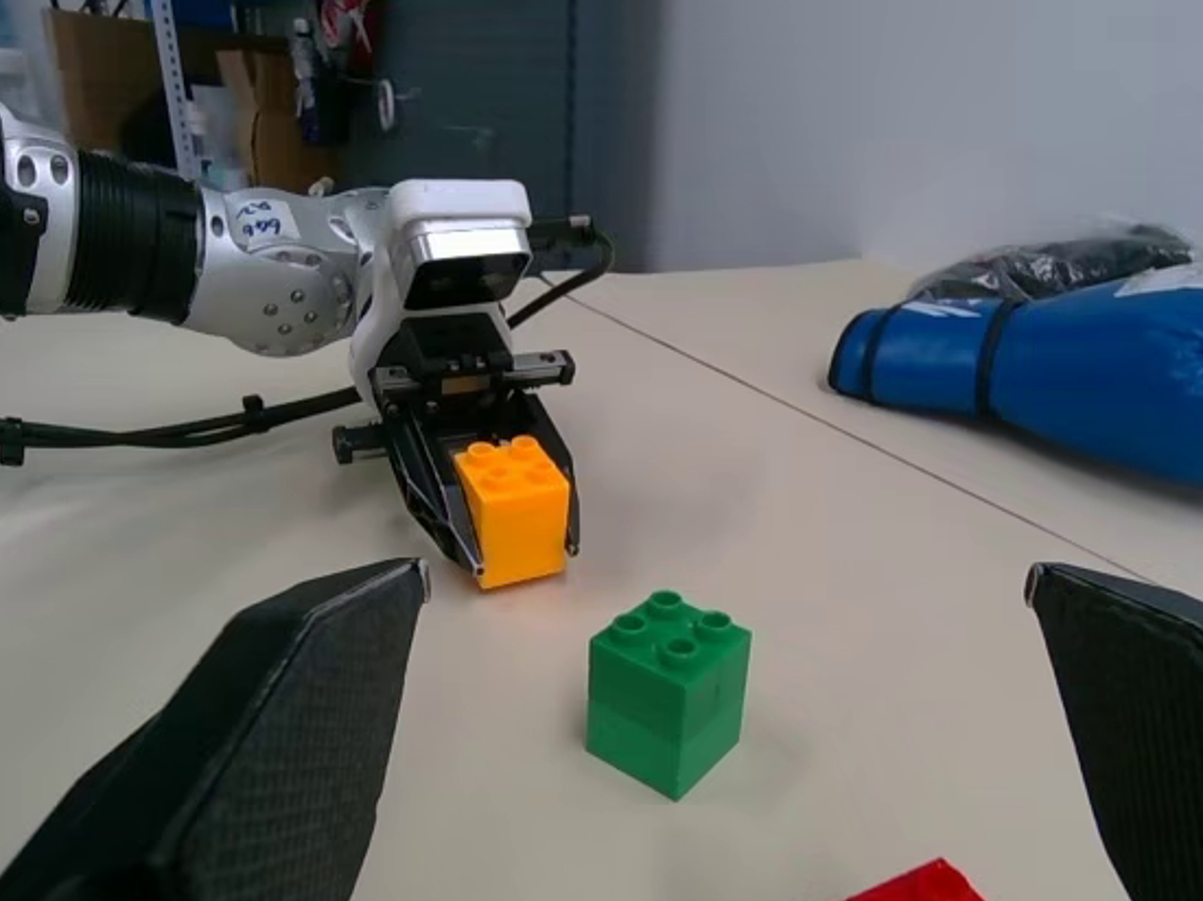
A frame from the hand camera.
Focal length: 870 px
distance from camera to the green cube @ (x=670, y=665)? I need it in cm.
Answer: 21.3
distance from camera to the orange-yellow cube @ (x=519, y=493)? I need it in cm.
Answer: 29.2
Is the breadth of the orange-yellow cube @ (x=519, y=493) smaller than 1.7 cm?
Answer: no
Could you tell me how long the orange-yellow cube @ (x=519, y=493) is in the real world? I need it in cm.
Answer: 4.9
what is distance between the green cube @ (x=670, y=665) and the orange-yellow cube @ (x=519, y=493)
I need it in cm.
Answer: 10.4
